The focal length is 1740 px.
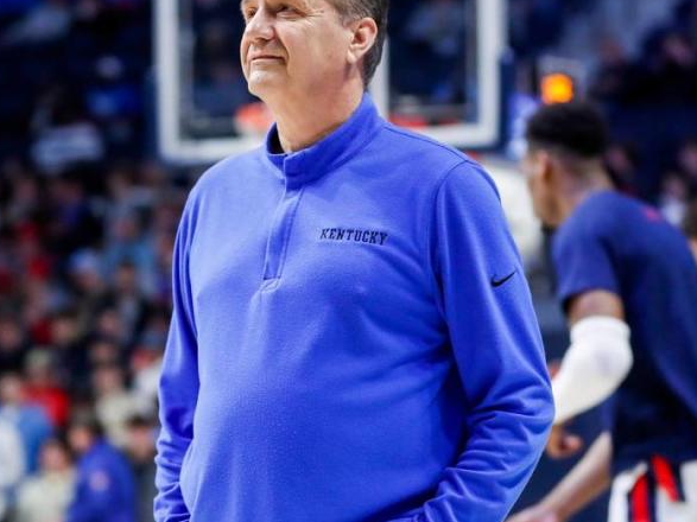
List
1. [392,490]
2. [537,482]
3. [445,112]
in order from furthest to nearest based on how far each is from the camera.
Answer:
1. [445,112]
2. [537,482]
3. [392,490]

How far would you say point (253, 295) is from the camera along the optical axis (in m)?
3.07

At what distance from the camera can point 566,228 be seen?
465 centimetres

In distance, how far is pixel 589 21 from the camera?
1556 centimetres

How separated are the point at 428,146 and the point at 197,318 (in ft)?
1.77

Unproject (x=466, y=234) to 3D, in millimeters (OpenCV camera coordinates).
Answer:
(204, -46, 3019)

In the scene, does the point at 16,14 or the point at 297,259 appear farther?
the point at 16,14

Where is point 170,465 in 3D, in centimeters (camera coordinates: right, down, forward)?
(-34, 40, 335)

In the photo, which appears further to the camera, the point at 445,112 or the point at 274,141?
the point at 445,112

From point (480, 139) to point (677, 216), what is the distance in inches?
145

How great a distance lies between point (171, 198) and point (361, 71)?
1083cm

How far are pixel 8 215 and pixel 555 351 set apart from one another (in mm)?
8658

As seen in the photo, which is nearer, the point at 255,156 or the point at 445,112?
the point at 255,156

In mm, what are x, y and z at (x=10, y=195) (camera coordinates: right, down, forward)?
(-2923, -569, 14974)

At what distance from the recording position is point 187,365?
3.41 m

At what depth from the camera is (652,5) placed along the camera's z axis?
51.5ft

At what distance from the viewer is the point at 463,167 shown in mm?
3094

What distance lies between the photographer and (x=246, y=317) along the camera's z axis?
308 centimetres

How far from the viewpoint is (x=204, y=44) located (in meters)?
9.42

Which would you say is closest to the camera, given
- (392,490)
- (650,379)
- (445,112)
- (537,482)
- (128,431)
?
(392,490)

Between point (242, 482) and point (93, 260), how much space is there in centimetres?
1125

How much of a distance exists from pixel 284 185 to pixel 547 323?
4.18 metres

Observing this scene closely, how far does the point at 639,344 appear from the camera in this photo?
4657mm
